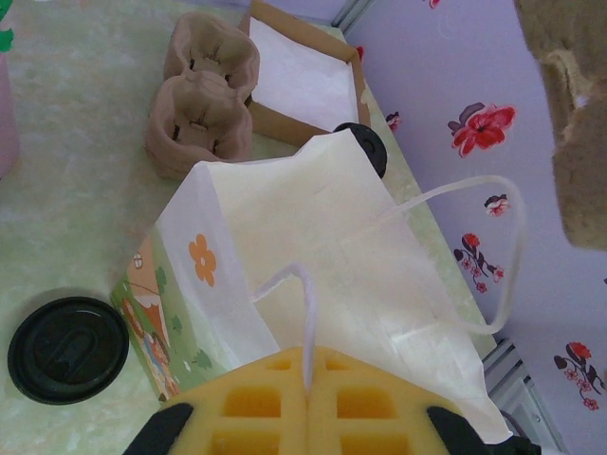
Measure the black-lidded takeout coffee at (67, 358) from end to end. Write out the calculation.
True size ≈ 8.7 cm
Opposite edges: (67, 298), (67, 404)
Apparent size = 404 − 298 = 106 px
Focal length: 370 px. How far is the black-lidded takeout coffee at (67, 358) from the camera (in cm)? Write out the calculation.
Depth = focal length × true size / apparent size = 370 × 8.7 / 106 = 30.4 cm
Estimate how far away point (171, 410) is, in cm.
6.2
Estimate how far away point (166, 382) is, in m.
0.304
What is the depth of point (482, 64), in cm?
63.3
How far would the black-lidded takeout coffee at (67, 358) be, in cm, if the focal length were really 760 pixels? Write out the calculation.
Depth = focal length × true size / apparent size = 760 × 8.7 / 106 = 62.4 cm
